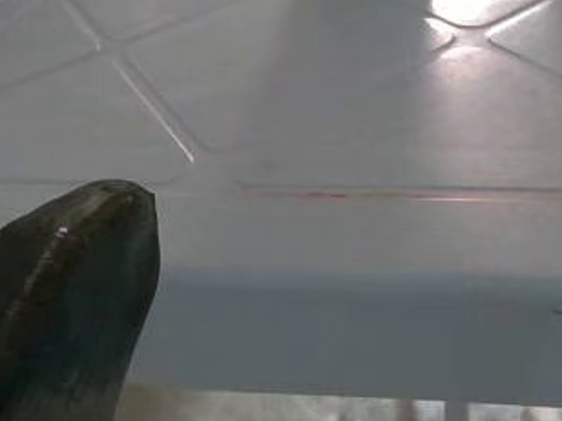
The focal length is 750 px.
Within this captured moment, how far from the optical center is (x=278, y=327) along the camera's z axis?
18.1cm

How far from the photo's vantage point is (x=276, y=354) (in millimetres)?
186

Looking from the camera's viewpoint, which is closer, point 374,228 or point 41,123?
point 374,228

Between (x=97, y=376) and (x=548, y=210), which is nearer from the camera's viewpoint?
(x=97, y=376)

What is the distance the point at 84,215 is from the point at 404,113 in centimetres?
15.9

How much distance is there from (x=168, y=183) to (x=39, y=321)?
15.1 centimetres

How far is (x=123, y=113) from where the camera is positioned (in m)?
0.26

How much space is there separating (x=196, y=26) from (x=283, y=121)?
0.341ft

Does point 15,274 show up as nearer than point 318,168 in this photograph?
Yes

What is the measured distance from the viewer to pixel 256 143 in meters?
0.23

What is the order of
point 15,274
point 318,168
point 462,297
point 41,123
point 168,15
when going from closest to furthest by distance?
point 15,274, point 462,297, point 318,168, point 41,123, point 168,15

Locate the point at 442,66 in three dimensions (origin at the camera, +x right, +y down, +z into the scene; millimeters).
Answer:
(56, -50, 253)

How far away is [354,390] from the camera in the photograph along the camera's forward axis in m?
0.19

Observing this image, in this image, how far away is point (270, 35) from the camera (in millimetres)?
300

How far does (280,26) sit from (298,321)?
16.5 cm

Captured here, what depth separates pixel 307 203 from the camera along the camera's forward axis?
0.20 metres

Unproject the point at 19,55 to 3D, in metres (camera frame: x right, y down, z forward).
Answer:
(-0.111, -0.066, 0.325)

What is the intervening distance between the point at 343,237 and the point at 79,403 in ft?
0.37

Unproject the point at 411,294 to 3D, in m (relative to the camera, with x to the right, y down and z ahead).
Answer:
(0.030, 0.019, 0.167)

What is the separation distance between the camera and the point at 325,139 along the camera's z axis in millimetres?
225

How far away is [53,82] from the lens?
11.56 inches

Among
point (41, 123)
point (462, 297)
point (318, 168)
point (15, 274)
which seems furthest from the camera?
point (41, 123)

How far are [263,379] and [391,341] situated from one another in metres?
0.04
